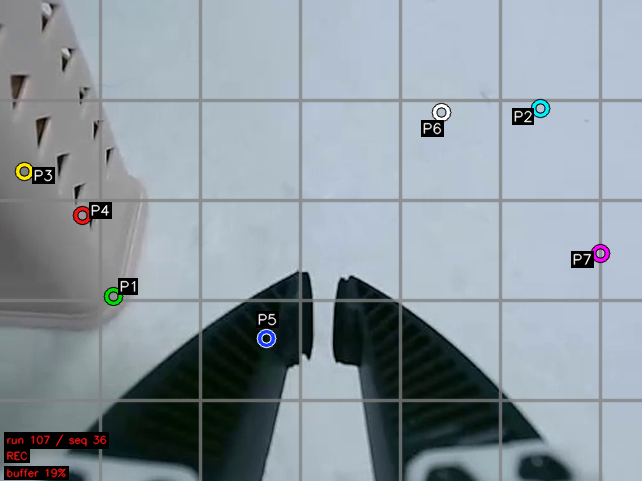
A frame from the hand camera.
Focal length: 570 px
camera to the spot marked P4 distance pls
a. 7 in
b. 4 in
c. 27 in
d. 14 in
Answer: a
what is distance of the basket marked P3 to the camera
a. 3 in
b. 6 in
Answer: b
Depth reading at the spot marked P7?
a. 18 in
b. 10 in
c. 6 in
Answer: b
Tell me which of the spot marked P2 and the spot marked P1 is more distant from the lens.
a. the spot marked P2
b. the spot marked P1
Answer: a
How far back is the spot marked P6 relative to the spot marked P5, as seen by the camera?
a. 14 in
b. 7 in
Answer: b
